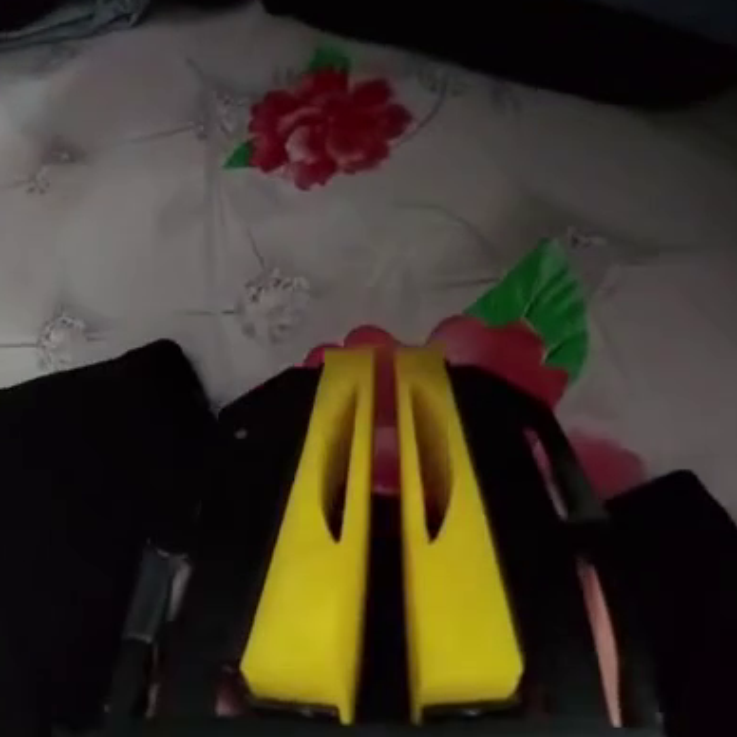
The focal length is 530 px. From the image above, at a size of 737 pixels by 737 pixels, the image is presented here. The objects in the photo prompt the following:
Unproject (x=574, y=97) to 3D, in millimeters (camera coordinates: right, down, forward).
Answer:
(81, -106, 186)

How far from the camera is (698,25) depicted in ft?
0.373

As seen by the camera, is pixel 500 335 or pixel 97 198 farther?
pixel 97 198

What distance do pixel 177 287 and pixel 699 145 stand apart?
20.9cm

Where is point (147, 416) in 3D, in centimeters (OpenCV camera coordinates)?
(-7.5, 1.6, 17.1)

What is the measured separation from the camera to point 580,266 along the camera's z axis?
0.167 m

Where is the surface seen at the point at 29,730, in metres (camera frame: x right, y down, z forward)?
(-0.117, 0.126, 0.138)

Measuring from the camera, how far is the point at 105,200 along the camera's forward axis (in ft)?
0.726

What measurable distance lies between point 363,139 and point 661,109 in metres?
0.120

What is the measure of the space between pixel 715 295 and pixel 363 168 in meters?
0.134

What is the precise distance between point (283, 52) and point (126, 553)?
0.735ft

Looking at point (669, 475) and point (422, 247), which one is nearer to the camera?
point (669, 475)

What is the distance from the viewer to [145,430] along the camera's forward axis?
170 mm

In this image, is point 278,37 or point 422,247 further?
point 278,37

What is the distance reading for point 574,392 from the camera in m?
0.156

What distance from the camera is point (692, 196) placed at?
16.5 centimetres

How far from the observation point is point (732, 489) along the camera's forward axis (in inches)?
5.41

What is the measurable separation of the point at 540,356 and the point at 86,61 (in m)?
0.303

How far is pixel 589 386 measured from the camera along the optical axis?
0.511 ft

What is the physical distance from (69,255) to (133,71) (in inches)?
4.48

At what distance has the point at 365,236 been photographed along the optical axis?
187mm

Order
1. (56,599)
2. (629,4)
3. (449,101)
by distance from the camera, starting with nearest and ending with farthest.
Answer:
1. (629,4)
2. (56,599)
3. (449,101)

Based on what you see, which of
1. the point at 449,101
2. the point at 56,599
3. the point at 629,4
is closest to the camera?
the point at 629,4
